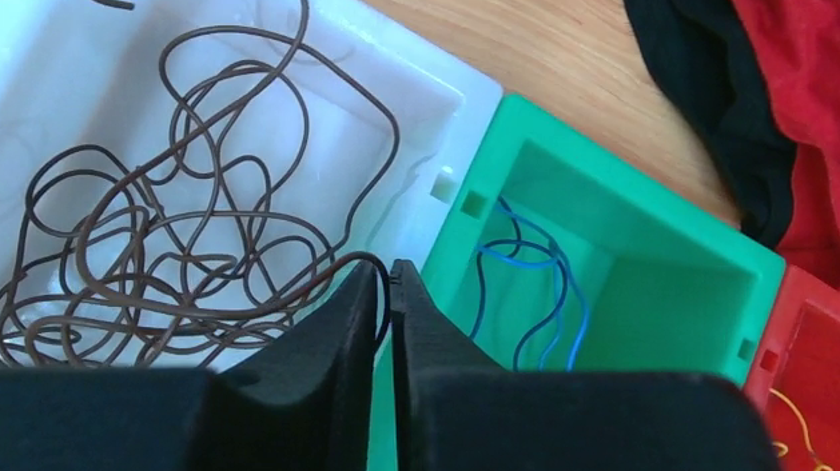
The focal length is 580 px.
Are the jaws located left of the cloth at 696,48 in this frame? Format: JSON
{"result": true}

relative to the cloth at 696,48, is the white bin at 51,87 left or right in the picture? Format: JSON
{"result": "left"}

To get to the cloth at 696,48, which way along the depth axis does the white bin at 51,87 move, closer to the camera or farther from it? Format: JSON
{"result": "farther"}

